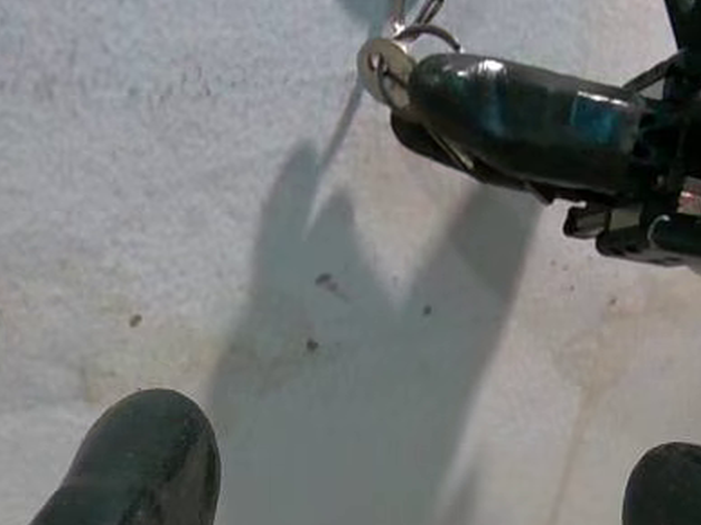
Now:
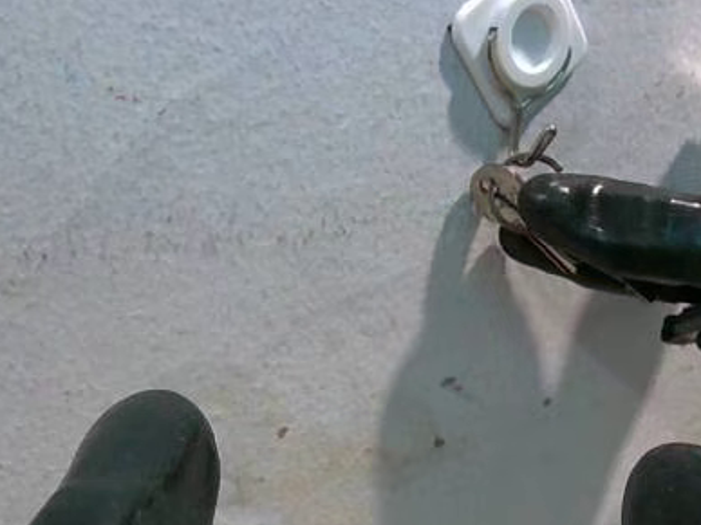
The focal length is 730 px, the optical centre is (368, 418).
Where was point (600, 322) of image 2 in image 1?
[484, 219]
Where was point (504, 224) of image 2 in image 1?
[395, 109]
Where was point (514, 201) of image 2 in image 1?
[405, 81]
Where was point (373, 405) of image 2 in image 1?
[239, 297]
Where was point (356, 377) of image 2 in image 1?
[221, 265]
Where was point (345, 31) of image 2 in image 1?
out of view
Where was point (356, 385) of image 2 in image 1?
[221, 273]
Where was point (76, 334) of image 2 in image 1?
out of view
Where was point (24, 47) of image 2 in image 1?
out of view
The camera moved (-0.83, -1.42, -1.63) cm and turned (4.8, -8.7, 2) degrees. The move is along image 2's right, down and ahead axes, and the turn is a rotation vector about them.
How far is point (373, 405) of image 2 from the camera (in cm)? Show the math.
Match in image 1: (239, 297)
Lens distortion: small
Without the rotation = (239, 297) rotated by (-4.8, 8.7, -2) degrees = (349, 363)
Parallax in y = 363 - 405 = -42 px
Pixels from centre = 363 - 418 = -55 px
Depth = (focal length × move down - pixels from centre × move ahead) / parallax = (730 × (-1.42) - (-55) × (-1.63)) / (-42) = (-1036.6 - 89.65) / (-42) = -1126.25 / (-42) = 26.8 cm
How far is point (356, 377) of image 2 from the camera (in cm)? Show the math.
Match in image 1: (221, 265)
Lens distortion: small
Without the rotation = (221, 265) rotated by (-4.8, 8.7, -2) degrees = (331, 333)
Parallax in y = 333 - 377 = -44 px
Pixels from centre = 333 - 418 = -85 px
Depth = (focal length × move down - pixels from centre × move ahead) / parallax = (730 × (-1.42) - (-85) × (-1.63)) / (-44) = (-1036.6 - 138.55) / (-44) = -1175.15 / (-44) = 26.7 cm
